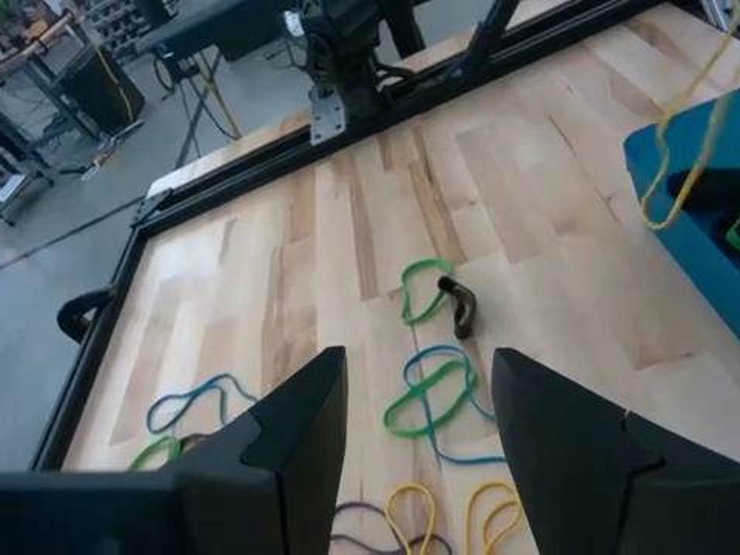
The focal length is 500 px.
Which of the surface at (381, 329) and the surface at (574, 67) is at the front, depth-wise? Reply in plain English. The surface at (381, 329) is closest.
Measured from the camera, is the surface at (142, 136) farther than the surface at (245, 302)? Yes
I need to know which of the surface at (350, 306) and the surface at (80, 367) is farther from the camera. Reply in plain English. The surface at (80, 367) is further.
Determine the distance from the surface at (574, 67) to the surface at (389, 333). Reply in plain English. Around 14.9 inches.
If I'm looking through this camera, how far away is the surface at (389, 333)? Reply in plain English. It's roughly 16.0 inches from the lens.
